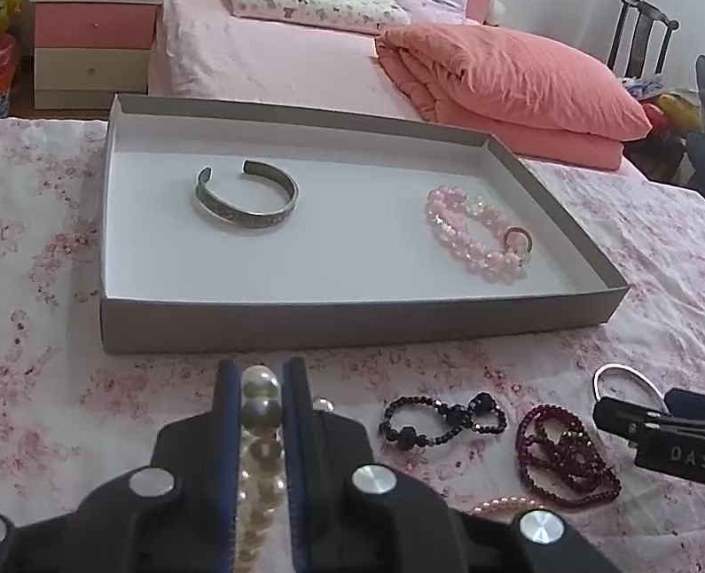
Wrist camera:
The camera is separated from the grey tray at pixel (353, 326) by 0.26 m.
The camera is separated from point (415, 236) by 0.37 m.
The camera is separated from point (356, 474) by 0.08 m.
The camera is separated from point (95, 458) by 0.19 m.
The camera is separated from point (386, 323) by 0.27 m.
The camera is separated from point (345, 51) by 1.58 m.
